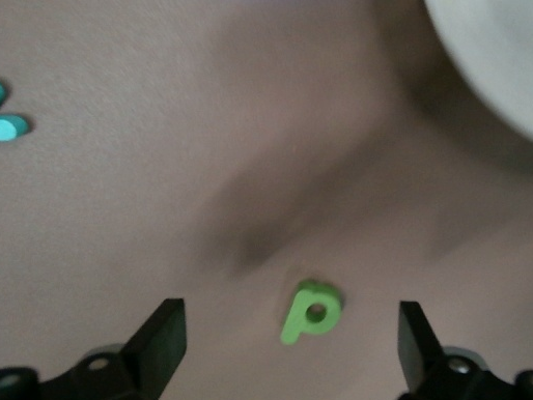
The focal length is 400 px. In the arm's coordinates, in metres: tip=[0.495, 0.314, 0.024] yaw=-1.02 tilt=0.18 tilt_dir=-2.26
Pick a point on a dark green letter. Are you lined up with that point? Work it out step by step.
Dark green letter: at (313, 309)
Going straight down, the gripper lands at: (295, 273)
Error right in the image ≈ 0.009 m
Error up in the image ≈ -0.020 m
Image right, in the arm's axes = (cos(yaw), sin(yaw)) = (cos(-1.02), sin(-1.02)) = (0.523, -0.852)
Image up, in the arm's axes = (-sin(yaw), cos(yaw)) = (0.852, 0.523)
Move = error right × image right + error up × image up = 0.009 × (0.523, -0.852) + (-0.020) × (0.852, 0.523) = (-0.012, -0.018) m
Goal = tip + move = (0.495, 0.314) + (-0.012, -0.018) = (0.483, 0.296) m
Distance to move = √((-0.012)² + (-0.018)²) = 0.022 m
Lined up (within 0.02 m)? 0.022 ≥ 0.02, so no
